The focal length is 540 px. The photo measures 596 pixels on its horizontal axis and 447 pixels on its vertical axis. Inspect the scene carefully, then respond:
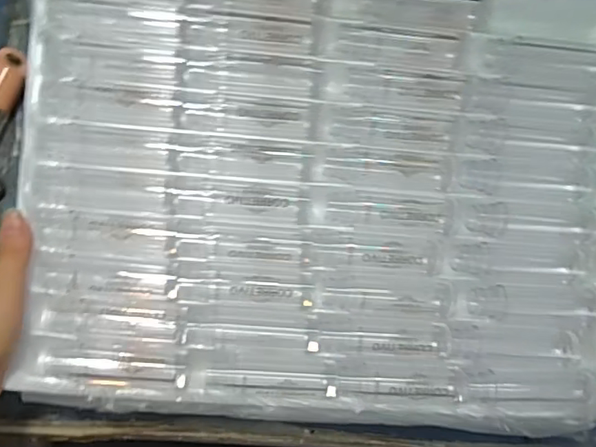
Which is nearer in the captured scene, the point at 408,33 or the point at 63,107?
the point at 63,107

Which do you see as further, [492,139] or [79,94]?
[492,139]

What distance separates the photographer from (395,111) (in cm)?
37.3

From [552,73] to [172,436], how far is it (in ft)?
1.285

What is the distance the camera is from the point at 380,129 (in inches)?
14.53

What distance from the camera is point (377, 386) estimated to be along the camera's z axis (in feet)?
1.185

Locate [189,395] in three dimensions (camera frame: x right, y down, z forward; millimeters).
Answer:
(-75, 120, 361)

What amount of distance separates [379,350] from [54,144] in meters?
0.257

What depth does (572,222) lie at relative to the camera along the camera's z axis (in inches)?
15.67

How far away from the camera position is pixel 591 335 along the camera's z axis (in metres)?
0.385

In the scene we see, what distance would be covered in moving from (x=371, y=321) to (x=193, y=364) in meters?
0.125

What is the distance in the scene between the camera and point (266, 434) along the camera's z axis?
1.373 ft

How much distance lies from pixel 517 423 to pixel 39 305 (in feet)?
1.100

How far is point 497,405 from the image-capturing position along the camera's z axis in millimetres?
373

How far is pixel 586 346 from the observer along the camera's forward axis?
383 mm

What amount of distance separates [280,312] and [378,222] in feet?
0.298

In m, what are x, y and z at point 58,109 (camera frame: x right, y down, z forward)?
(-0.157, -0.073, 0.353)

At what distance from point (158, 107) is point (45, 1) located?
0.335 feet

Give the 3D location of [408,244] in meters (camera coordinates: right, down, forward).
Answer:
(0.075, 0.016, 0.372)

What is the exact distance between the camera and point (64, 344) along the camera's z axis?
1.138ft
